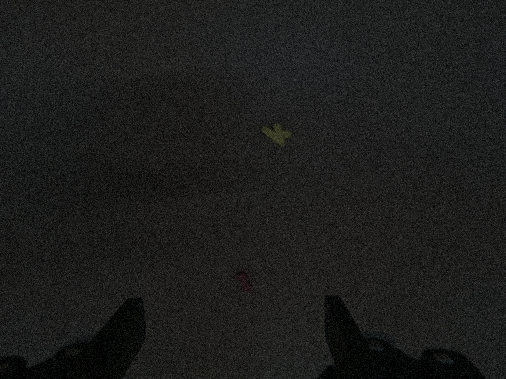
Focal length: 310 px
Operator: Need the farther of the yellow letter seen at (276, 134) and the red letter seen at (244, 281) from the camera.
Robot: red letter
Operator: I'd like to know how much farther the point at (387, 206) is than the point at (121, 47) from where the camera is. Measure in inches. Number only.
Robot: 3.9
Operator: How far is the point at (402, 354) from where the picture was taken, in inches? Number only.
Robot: 4.2
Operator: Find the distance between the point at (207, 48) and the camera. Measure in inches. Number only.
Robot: 14.2
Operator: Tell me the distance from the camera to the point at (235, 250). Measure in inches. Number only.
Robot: 18.1
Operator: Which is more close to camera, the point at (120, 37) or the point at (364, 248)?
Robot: point at (120, 37)
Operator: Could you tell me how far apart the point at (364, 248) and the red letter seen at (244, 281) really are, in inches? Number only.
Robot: 7.7
